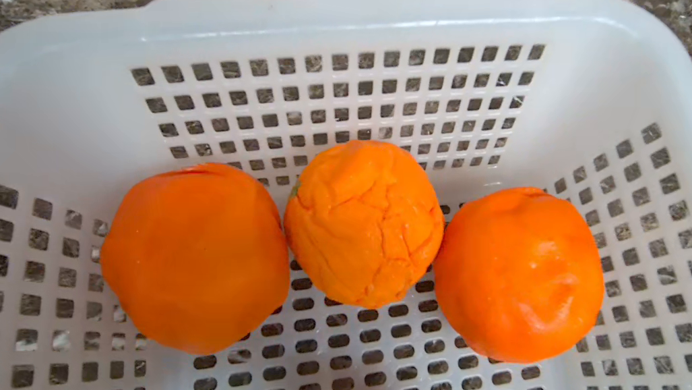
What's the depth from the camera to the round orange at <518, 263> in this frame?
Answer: About 0.177 m from the camera.
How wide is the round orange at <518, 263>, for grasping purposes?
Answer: Probably around 0.068 m.
